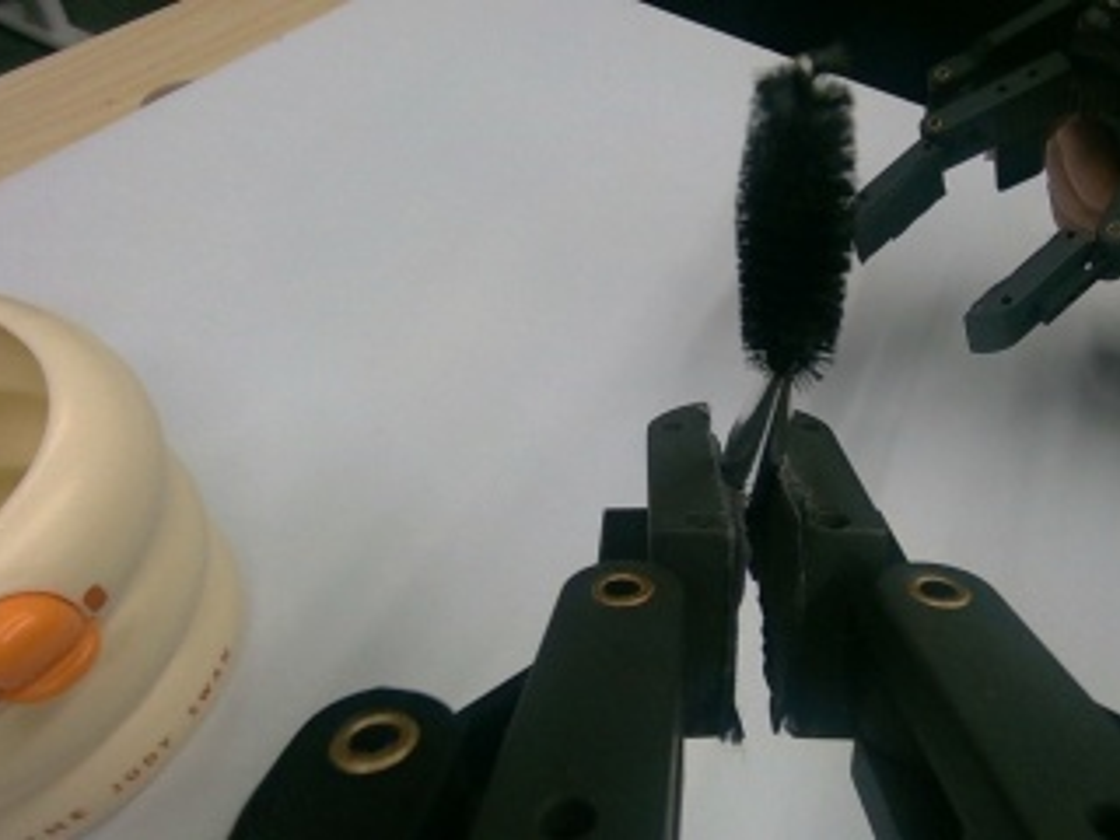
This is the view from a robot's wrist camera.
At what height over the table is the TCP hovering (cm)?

14.1

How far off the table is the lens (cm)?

23.2

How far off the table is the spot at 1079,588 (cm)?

0.0

